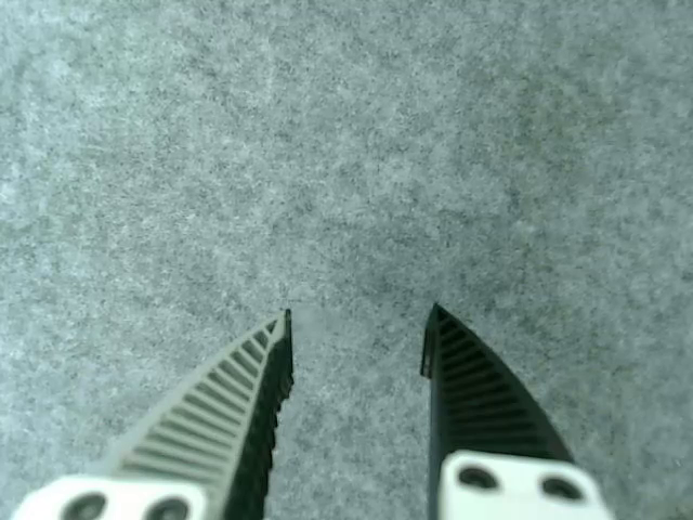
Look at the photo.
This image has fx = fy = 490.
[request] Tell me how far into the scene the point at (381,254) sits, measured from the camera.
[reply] 18.0 centimetres
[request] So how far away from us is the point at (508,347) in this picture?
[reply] 18.9 centimetres
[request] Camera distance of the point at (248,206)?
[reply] 17.4 centimetres
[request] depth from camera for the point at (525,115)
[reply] 18.3 centimetres
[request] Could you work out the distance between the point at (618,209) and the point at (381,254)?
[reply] 9.4 centimetres
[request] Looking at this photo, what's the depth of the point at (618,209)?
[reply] 19.0 centimetres
